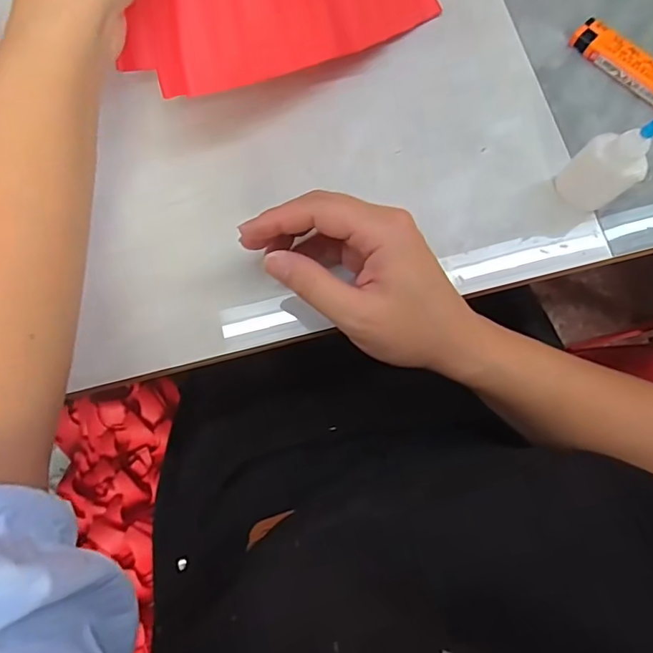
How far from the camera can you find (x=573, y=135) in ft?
1.052

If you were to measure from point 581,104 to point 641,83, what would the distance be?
39 mm

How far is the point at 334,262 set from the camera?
0.295m

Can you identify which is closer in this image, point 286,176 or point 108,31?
point 108,31

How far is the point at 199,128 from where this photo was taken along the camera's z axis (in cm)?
32.3

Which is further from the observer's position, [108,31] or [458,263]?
[458,263]

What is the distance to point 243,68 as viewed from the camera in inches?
10.68

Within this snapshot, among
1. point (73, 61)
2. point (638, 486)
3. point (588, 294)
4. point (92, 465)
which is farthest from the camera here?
point (588, 294)

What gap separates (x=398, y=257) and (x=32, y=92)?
0.168 meters

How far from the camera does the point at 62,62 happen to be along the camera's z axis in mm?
193

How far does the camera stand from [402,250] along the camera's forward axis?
0.237 meters

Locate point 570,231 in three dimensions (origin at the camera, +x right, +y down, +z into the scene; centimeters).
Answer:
(15.4, -6.2, 31.8)

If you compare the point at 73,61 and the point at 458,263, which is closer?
the point at 73,61

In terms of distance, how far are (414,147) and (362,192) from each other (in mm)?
48

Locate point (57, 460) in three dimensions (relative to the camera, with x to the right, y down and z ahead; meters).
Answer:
(-0.479, 0.232, 0.932)

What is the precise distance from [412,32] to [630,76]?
14.7 centimetres

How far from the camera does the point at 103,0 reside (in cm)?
19.9

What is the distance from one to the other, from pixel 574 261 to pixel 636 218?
0.169ft

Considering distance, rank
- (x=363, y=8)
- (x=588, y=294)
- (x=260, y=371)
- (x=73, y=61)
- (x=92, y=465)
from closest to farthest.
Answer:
(x=73, y=61), (x=363, y=8), (x=260, y=371), (x=92, y=465), (x=588, y=294)

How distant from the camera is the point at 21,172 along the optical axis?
0.194m

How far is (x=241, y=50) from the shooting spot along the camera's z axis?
0.877 feet

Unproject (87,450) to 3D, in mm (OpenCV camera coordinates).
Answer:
(-388, 195, 847)
